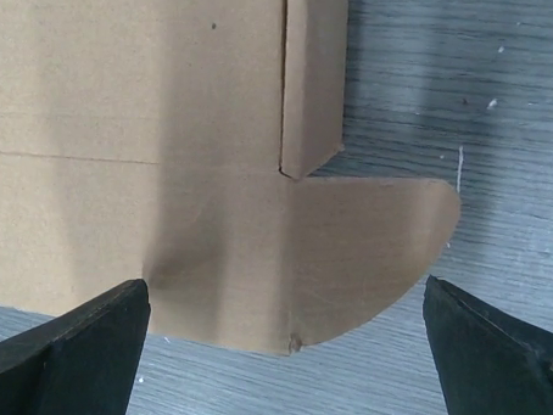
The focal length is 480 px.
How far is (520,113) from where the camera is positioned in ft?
0.531

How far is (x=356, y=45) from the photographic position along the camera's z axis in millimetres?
173

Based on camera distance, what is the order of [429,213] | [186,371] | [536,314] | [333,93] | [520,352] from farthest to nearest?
[186,371]
[536,314]
[333,93]
[429,213]
[520,352]

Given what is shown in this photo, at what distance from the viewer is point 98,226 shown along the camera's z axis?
15.0 cm

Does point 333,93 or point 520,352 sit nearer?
point 520,352

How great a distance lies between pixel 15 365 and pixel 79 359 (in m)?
0.022

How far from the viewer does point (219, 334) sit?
14.6cm

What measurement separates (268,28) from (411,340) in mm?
139

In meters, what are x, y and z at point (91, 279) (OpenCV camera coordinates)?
(-0.060, 0.024, 0.157)

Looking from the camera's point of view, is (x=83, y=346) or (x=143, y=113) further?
(x=143, y=113)

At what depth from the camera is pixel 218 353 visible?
22.9cm

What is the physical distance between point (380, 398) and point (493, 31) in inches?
6.07

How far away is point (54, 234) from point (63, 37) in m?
0.061

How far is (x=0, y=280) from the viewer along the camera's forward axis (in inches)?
6.70

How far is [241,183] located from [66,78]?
60mm

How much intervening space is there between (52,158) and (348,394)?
0.156 m

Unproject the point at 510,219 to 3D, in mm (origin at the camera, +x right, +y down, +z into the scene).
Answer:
(86, 4, 172)

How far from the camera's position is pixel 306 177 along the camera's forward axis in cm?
12.9

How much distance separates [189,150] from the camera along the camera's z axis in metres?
0.134

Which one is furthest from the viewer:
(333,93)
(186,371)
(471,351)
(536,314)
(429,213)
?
(186,371)

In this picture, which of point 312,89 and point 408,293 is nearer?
point 312,89

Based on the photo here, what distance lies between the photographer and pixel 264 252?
134 mm

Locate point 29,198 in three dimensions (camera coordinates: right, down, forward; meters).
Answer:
(-0.079, -0.003, 0.156)
